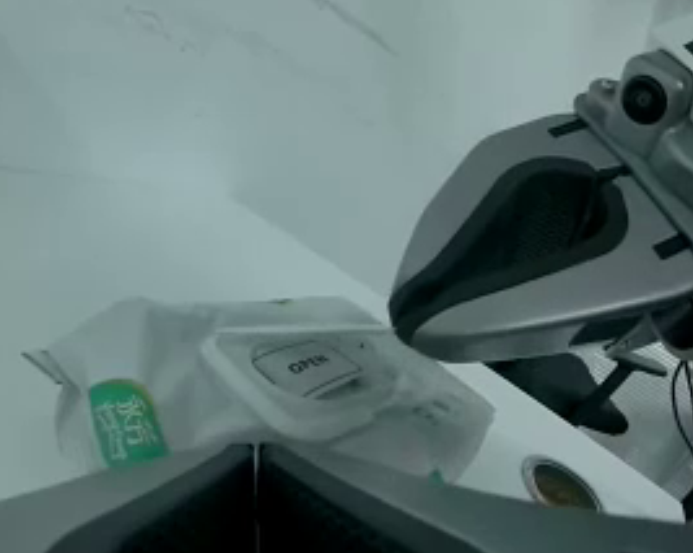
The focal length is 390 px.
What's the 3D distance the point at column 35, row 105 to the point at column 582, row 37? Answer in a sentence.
That's roughly 250.6 cm.
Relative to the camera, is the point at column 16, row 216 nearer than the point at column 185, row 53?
yes
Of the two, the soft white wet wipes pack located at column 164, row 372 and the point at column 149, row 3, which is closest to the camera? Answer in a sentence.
The soft white wet wipes pack located at column 164, row 372 is in front.
